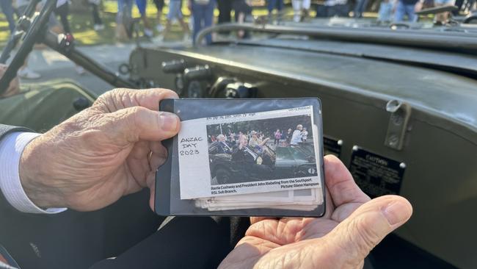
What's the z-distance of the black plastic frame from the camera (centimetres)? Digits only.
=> 42.8
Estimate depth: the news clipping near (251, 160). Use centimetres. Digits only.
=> 42.3
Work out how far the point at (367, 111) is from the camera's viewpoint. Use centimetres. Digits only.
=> 47.8
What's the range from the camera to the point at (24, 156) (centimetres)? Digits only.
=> 44.5
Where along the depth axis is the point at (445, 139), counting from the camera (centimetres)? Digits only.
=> 42.2
